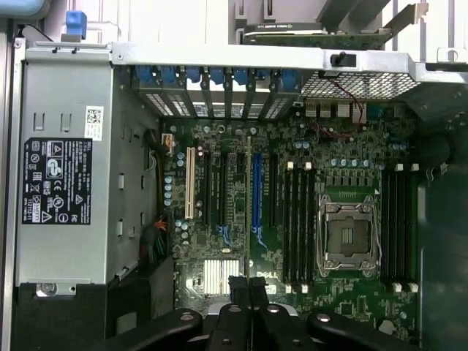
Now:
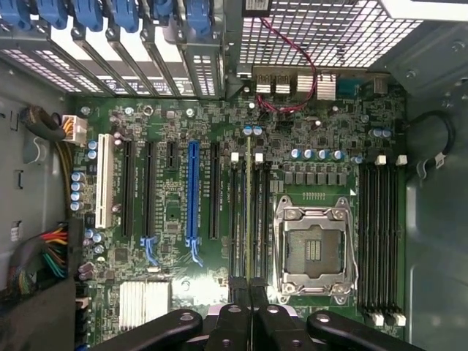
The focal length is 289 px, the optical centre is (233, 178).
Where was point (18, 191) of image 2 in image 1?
[141, 190]
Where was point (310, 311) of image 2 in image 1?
[344, 282]
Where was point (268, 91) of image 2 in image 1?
[314, 115]
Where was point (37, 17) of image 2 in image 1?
[181, 75]
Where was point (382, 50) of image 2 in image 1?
[403, 90]
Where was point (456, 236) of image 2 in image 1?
[456, 223]
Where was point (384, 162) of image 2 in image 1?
[401, 169]
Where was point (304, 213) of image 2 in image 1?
[340, 207]
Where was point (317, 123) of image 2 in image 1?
[351, 139]
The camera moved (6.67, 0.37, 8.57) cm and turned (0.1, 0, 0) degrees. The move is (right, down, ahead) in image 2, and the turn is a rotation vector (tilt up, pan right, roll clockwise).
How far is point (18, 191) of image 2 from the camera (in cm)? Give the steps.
Same point in image 1: (141, 190)
Lens distortion: small
Without the rotation = (141, 190) rotated by (-0.1, 0, 0) degrees = (141, 191)
Parallax in x = 141 - 18 = 123 px
Pixels from centre = 141 - 233 = -92 px
Depth = (focal length · move right - pixels from centre · move ahead) / parallax = (289 · 6.67 - (-92) · 8.57) / 123 = (1927.63 - (-788.44)) / 123 = 2716.07 / 123 = 22.1 cm
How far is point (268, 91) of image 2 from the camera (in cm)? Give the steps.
Same point in image 1: (314, 115)
Lens distortion: small
Without the rotation = (314, 115) rotated by (-0.1, 0, 0) degrees = (314, 116)
Parallax in x = 314 - 268 = 46 px
Pixels from centre = 314 - 233 = 81 px
Depth = (focal length · move right - pixels from centre · move ahead) / parallax = (289 · 6.67 - 81 · 8.57) / 46 = (1927.63 - 694.17) / 46 = 1233.46 / 46 = 26.8 cm
